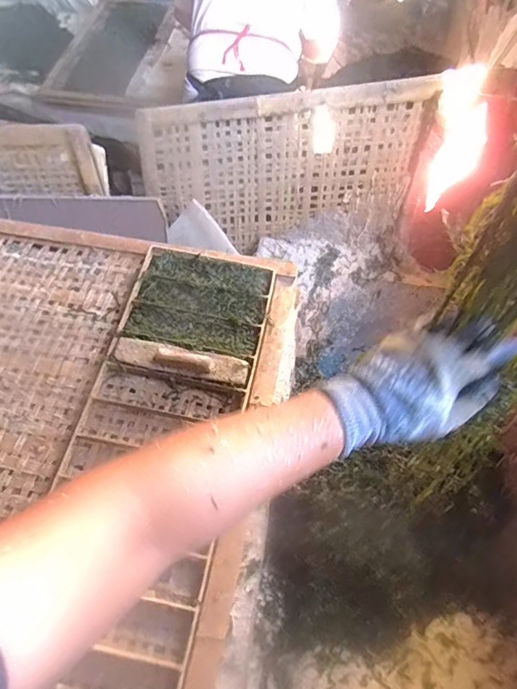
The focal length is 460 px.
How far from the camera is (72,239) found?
2.986 ft

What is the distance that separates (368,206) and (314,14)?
898mm

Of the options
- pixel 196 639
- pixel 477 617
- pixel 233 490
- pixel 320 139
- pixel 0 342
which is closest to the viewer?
pixel 233 490

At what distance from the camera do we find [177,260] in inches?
33.16

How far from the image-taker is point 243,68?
1461 mm

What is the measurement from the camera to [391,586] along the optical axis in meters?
0.666

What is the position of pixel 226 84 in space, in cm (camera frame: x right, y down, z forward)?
(-10.3, -83.3, 148.2)

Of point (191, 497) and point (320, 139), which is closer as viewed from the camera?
point (191, 497)

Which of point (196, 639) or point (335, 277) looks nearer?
point (196, 639)

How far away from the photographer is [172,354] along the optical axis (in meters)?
0.718

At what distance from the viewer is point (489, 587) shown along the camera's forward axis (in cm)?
74.7

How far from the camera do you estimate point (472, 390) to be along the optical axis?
0.429 m

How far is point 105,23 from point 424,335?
268.3 cm

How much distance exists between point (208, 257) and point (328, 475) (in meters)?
0.440

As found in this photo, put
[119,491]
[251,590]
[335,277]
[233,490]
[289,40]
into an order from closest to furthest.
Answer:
1. [119,491]
2. [233,490]
3. [251,590]
4. [335,277]
5. [289,40]

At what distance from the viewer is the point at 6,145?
111.1 centimetres

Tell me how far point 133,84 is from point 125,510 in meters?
2.130

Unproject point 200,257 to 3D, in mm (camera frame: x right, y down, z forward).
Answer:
(-106, -160, 851)

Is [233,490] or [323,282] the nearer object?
[233,490]

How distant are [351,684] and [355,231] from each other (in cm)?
93.8

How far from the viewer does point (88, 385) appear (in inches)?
29.02

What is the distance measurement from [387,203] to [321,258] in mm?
204

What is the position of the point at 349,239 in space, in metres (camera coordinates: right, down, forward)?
(0.236, -0.270, 1.191)
